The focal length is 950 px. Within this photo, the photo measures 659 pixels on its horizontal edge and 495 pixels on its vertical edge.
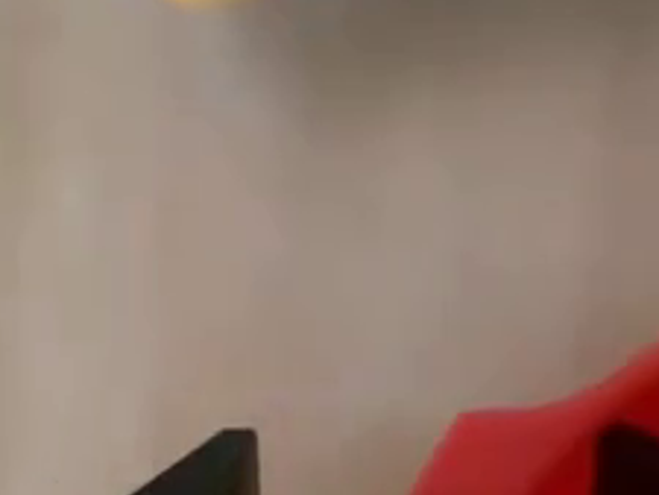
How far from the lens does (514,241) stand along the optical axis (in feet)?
0.46

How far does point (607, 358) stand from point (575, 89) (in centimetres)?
4.0

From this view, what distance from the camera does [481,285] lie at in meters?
0.14

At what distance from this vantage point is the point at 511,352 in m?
0.14

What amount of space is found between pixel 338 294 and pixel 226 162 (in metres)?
0.03

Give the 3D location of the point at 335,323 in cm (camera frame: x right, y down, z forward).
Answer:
(0.1, 1.2, 14.6)

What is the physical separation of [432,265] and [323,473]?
0.04m

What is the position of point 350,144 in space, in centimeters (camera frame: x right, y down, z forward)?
(0.3, -1.6, 15.0)

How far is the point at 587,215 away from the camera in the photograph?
14.0 cm

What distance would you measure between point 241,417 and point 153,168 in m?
0.04

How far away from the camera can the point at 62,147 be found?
16.1cm

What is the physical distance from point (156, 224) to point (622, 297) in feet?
0.24

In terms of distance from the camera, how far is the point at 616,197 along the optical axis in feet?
0.46

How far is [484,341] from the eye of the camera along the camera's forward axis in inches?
5.52

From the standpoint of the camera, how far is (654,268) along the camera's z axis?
0.14 metres

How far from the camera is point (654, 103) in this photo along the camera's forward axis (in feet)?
0.46

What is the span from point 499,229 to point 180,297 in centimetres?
5.1

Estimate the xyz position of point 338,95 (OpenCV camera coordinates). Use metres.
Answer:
(0.002, -0.024, 0.151)
